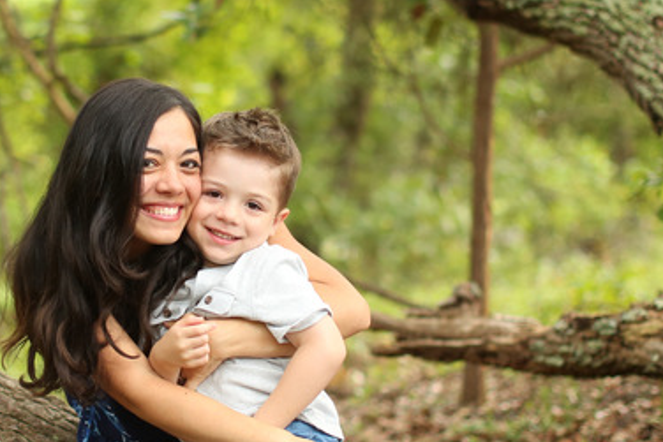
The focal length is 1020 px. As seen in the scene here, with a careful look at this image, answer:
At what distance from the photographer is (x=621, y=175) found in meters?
12.4

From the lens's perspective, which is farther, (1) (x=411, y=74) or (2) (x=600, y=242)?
(2) (x=600, y=242)

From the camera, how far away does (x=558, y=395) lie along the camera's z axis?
622 centimetres

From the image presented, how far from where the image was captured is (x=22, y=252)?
2.70 meters

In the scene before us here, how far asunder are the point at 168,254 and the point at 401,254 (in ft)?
27.6

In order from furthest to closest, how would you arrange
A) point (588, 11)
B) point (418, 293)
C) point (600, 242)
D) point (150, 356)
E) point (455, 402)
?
point (600, 242), point (418, 293), point (455, 402), point (588, 11), point (150, 356)

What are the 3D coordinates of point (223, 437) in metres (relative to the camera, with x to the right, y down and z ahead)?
(-0.26, 0.52, 2.44)

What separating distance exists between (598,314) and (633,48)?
41.7 inches

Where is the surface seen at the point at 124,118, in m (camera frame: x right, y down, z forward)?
(-0.54, -0.27, 2.63)

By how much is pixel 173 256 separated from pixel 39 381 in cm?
50

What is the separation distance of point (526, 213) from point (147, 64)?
458 cm

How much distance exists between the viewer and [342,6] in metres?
9.13

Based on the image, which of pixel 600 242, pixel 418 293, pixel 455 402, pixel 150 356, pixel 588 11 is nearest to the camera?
pixel 150 356

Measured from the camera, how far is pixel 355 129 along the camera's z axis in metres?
11.3

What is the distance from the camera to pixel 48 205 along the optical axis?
267 centimetres

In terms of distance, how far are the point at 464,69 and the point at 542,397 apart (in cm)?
253

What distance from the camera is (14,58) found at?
24.5 feet

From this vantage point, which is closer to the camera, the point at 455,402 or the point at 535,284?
the point at 455,402

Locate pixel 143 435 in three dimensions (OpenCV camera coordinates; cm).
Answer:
(-51, 58, 273)

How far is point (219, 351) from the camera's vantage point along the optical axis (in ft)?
8.47

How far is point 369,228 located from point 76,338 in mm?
8289

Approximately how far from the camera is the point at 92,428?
2.78 m

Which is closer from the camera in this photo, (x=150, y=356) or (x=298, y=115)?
(x=150, y=356)
